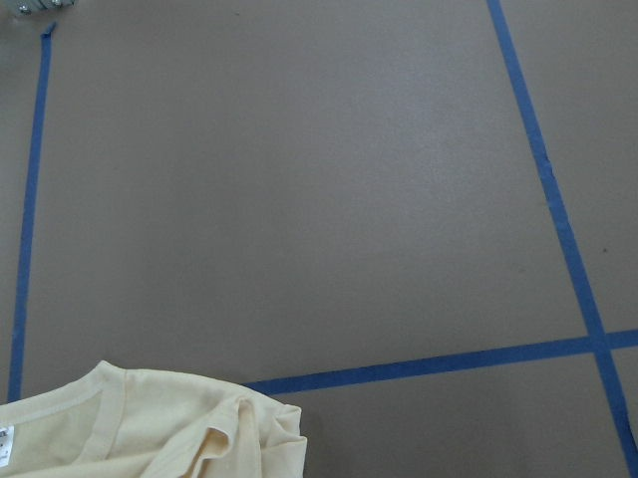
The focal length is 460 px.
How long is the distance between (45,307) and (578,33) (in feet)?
1.507

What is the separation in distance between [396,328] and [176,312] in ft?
0.509

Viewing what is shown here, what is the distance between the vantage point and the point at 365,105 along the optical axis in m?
0.363

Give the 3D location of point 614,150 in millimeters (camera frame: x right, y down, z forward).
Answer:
(206, -61, 322)

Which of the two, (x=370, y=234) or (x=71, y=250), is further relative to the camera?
(x=71, y=250)

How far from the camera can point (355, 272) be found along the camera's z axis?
32.0cm

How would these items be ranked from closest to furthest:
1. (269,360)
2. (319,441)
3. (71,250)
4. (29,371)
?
1. (319,441)
2. (269,360)
3. (29,371)
4. (71,250)

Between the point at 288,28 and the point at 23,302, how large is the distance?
309 millimetres

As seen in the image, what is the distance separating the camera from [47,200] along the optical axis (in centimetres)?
37.7

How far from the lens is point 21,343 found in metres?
0.340

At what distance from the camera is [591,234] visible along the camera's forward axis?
306 mm

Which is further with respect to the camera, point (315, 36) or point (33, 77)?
point (33, 77)

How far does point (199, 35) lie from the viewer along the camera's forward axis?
1.350 feet

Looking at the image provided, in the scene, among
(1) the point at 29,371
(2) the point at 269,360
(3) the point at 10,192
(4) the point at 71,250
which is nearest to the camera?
(2) the point at 269,360

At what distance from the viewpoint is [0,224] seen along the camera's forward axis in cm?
37.6

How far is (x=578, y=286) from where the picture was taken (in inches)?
11.66

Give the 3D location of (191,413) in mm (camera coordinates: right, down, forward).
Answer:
(-84, 115, 300)

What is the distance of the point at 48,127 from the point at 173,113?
0.116 metres

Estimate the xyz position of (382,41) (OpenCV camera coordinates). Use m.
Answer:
(0.051, -0.162, 0.381)

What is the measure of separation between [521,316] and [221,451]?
0.668 ft

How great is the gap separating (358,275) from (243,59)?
21.6 cm

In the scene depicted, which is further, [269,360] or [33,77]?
[33,77]

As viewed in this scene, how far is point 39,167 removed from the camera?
38.9cm
